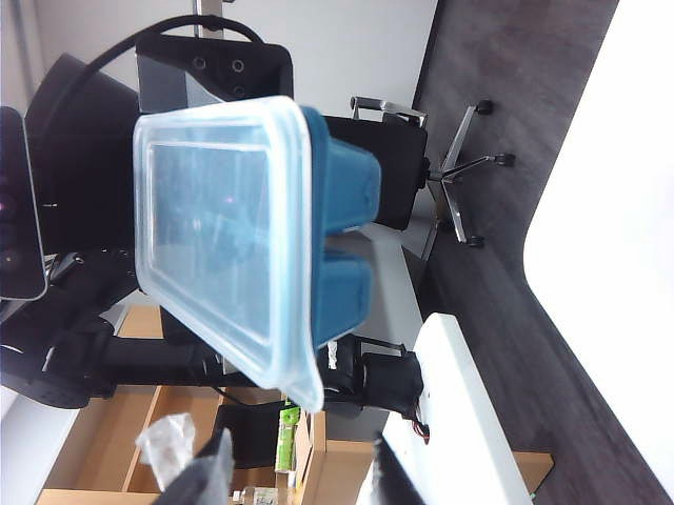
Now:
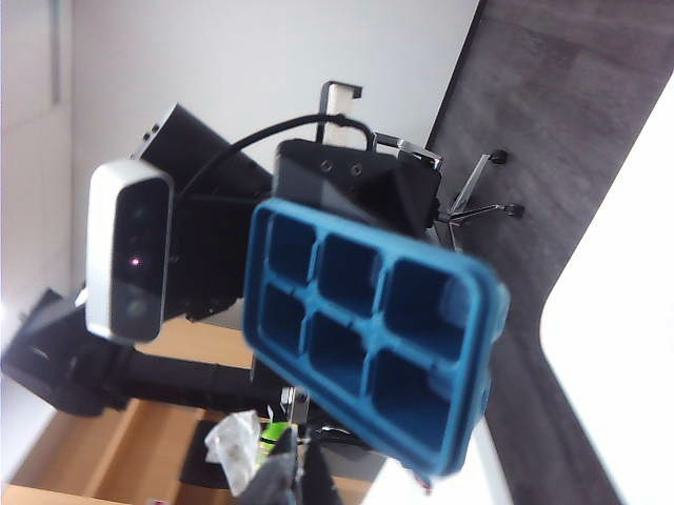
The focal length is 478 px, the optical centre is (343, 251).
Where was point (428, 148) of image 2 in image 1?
[414, 108]
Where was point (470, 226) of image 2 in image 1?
[462, 182]
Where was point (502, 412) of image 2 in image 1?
[513, 362]
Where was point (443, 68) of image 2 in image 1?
[421, 24]
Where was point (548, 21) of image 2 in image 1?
out of view
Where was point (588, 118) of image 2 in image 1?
[570, 54]
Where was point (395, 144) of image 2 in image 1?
[378, 106]
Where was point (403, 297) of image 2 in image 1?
moved
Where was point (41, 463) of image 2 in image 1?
[71, 465]
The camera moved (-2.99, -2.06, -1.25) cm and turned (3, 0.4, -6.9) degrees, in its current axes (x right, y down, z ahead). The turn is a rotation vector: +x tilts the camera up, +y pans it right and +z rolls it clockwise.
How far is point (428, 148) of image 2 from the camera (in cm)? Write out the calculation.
In image 1: (414, 108)
Lens distortion: small
With the camera's turn undone = (414, 108) rotated by (-3, -0.4, 6.9) degrees = (425, 144)
Parallax in y = 144 - 148 = -4 px, too small to triangulate
Estimated depth ≈ 360.7 cm
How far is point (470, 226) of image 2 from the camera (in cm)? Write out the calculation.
In image 1: (462, 182)
Lens distortion: small
With the camera's turn undone = (462, 182) rotated by (-3, -0.4, 6.9) degrees = (464, 222)
Parallax in x = 464 - 470 = -6 px, too small to triangulate
Estimated depth ≈ 253.1 cm
